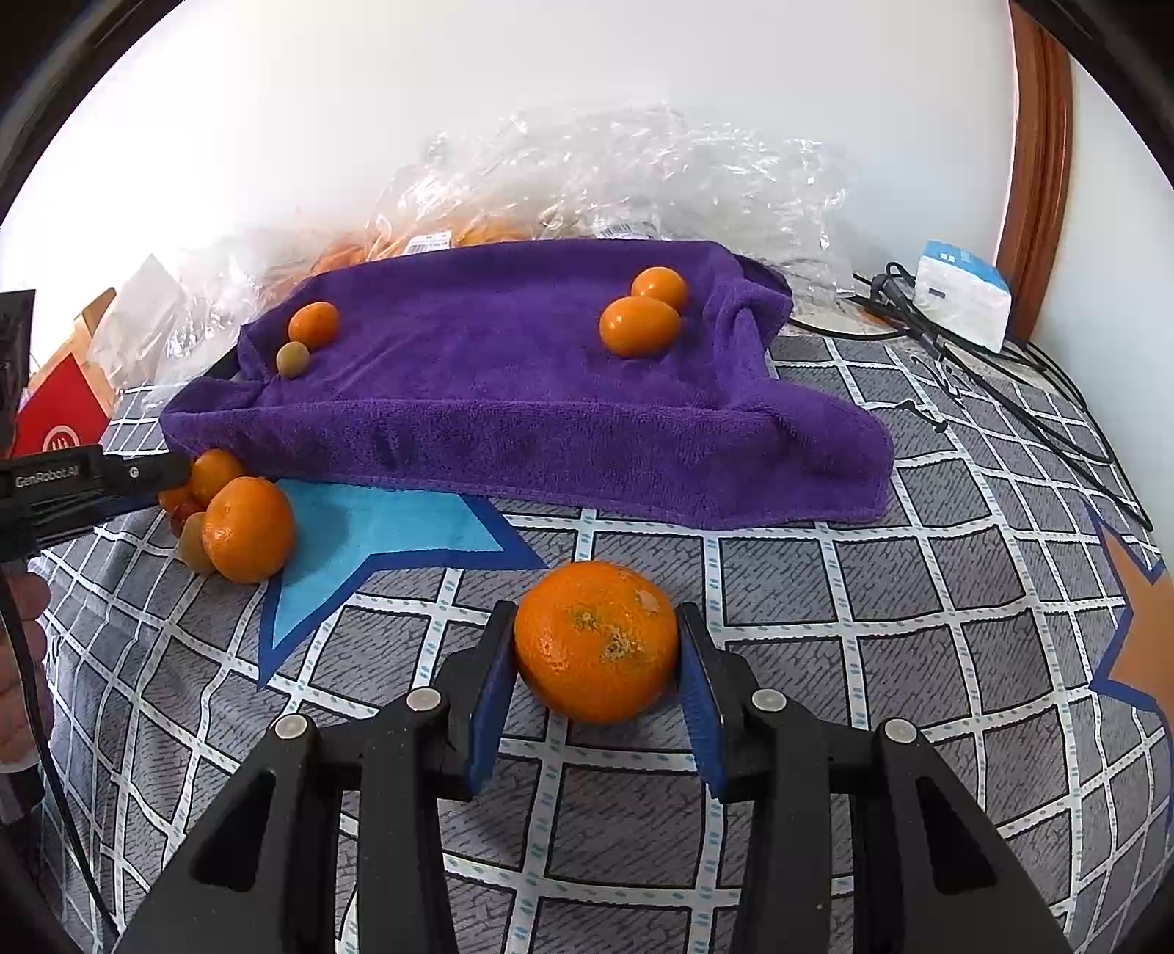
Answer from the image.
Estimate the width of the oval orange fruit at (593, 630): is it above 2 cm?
yep
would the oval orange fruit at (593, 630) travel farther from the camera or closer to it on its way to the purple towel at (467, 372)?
farther
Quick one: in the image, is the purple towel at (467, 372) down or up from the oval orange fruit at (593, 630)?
up
